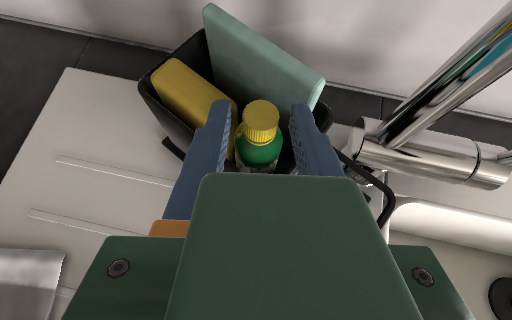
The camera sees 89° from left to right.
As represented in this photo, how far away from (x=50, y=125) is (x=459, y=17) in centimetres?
42.3

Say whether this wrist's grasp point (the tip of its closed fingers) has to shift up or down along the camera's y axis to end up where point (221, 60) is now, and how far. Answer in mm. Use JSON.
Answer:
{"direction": "up", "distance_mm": 51}

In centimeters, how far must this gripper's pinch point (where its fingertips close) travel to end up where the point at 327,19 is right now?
15.4

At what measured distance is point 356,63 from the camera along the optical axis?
298 millimetres

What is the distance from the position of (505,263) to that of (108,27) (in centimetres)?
68.1

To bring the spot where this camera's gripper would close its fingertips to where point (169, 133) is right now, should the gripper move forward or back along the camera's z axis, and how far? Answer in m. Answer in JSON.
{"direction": "forward", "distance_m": 0.080}

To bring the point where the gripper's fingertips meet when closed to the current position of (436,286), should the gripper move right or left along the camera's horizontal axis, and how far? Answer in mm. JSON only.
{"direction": "right", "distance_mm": 37}

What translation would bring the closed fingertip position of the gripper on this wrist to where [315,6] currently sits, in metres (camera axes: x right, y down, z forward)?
(0.053, -0.114, 0.078)

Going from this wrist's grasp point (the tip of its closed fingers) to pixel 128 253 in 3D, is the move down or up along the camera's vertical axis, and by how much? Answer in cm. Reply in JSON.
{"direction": "down", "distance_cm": 5.1}

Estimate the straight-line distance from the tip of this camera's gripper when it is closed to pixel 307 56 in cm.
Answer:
17.5

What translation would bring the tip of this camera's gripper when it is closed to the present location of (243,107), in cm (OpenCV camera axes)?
(-1.5, -2.1, 8.7)

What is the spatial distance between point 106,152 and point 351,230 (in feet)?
1.011

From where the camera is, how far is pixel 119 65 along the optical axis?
1.105 ft

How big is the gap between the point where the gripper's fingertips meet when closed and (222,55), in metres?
0.071

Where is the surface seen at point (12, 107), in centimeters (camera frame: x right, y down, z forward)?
(-29.0, -6.2, 31.2)

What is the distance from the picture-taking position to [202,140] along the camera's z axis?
120mm

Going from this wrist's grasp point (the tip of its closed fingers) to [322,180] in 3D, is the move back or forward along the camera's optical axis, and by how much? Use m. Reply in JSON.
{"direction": "back", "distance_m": 0.116}

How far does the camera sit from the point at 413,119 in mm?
179

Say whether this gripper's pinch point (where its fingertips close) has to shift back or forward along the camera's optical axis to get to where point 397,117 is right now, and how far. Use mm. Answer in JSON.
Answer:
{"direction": "forward", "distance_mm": 25}

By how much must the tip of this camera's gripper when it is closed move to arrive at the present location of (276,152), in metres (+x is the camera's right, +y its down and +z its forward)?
(0.011, 0.024, 0.016)
